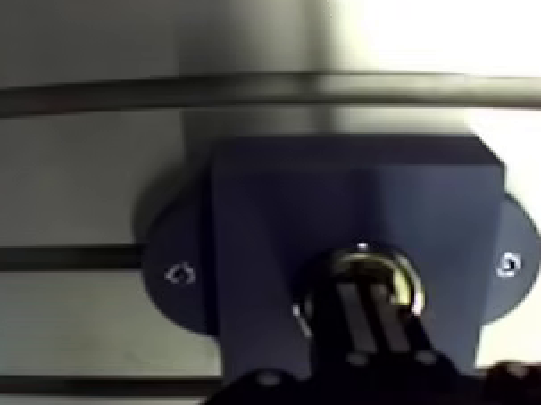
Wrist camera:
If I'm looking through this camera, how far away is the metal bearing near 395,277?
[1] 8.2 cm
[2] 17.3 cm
[2] 17.3 cm
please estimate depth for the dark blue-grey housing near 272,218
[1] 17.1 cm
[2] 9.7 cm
[1] 17.1 cm
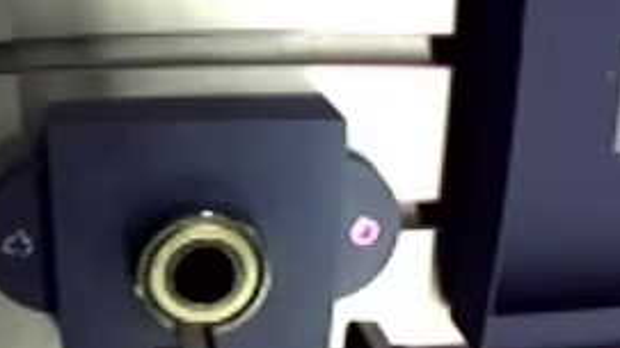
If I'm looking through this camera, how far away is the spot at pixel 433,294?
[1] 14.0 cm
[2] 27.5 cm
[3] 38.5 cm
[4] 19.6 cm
[2] 27.5 cm
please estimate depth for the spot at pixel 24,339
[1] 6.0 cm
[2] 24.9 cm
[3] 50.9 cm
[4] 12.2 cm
[2] 24.9 cm
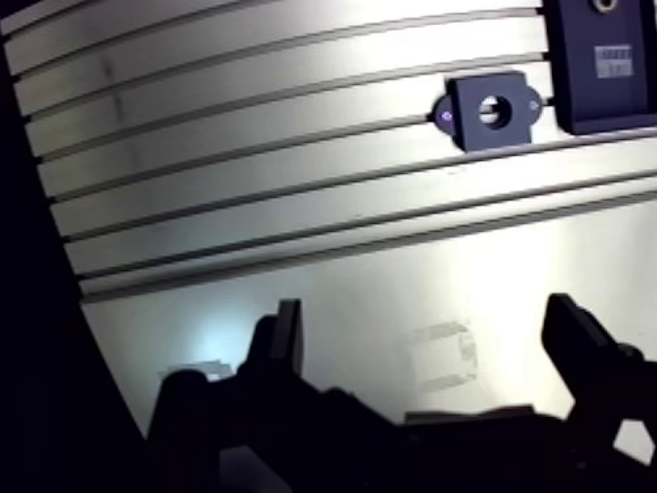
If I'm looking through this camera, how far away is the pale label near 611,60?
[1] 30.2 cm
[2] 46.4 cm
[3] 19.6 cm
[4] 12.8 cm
[2] 46.4 cm
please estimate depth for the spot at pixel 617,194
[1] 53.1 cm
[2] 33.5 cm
[1] 53.1 cm
